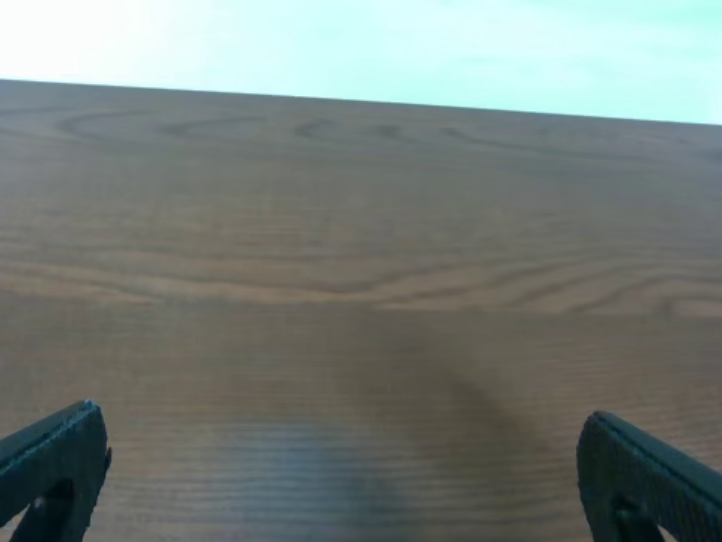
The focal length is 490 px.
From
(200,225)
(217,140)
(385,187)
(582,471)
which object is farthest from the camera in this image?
(217,140)

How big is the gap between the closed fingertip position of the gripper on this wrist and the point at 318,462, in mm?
166

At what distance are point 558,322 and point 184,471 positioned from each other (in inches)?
10.04

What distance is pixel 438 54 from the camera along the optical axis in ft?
1.931

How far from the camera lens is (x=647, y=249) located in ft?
1.383

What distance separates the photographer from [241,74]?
58.7cm

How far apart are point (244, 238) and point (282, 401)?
0.482 feet

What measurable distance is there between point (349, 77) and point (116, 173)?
12.22 inches

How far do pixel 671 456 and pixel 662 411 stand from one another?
0.863 ft

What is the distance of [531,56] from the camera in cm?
59.5

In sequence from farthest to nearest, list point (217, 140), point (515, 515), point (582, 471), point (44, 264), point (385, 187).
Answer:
point (217, 140) > point (385, 187) > point (44, 264) > point (515, 515) > point (582, 471)

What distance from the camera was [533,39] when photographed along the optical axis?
0.584m

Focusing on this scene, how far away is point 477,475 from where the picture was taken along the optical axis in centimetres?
25.3

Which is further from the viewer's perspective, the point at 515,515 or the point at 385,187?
the point at 385,187

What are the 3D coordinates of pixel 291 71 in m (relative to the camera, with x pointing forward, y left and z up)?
(0.588, 0.086, 0.243)

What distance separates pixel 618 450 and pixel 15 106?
0.608 metres

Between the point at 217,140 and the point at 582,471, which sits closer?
the point at 582,471

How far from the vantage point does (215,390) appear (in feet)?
0.888

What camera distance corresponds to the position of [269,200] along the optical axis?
41.1cm

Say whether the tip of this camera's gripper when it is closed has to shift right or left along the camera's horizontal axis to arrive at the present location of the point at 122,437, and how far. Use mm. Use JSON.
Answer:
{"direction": "left", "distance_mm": 118}

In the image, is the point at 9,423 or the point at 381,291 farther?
the point at 381,291

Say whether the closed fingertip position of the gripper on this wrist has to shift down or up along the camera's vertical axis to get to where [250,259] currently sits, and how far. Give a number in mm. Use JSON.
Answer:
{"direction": "up", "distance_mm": 43}

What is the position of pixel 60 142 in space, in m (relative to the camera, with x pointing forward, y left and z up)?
(0.446, 0.285, 0.122)

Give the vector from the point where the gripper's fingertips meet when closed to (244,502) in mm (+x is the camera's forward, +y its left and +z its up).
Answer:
(133, 51, -75)

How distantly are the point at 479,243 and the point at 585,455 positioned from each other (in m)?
0.314

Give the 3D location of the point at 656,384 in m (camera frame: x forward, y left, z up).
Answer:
(0.312, -0.185, -0.071)

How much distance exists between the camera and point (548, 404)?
0.291 meters
